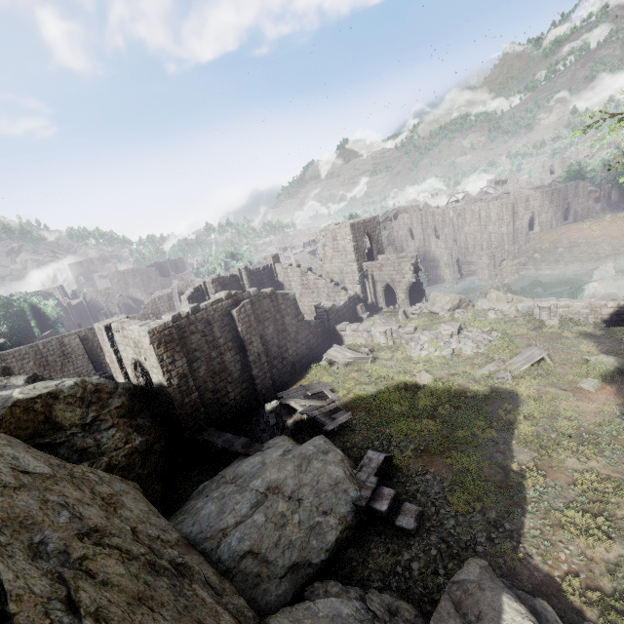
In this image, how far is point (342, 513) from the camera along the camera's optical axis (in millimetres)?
10055

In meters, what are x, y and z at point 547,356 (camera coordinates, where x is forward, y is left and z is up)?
(15.75, -11.89, -2.24)

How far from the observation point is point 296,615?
7176mm

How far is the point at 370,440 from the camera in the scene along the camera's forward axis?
1426cm

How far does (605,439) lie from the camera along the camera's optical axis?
1095 cm

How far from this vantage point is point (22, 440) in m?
9.96

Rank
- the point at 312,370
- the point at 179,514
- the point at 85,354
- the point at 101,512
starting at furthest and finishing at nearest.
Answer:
the point at 85,354 → the point at 312,370 → the point at 179,514 → the point at 101,512

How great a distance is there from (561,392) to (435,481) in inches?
296

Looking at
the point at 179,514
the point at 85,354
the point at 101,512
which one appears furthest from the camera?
the point at 85,354

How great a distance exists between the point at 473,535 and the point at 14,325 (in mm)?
63161

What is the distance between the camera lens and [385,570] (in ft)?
29.0

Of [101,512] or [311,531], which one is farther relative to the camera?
[311,531]

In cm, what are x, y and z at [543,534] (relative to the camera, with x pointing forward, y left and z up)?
(865, -642, -618)

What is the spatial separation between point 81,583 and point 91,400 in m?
8.97

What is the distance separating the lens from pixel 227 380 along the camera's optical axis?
18266 millimetres

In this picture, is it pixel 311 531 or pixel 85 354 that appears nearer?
pixel 311 531

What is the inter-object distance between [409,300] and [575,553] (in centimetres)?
2598

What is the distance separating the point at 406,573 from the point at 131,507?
7768mm

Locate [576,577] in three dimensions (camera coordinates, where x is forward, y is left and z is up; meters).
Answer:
(7.56, -6.42, -6.44)

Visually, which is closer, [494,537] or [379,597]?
[379,597]

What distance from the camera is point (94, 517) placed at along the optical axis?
22.0ft

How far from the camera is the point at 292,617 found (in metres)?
7.11

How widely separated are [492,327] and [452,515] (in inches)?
625
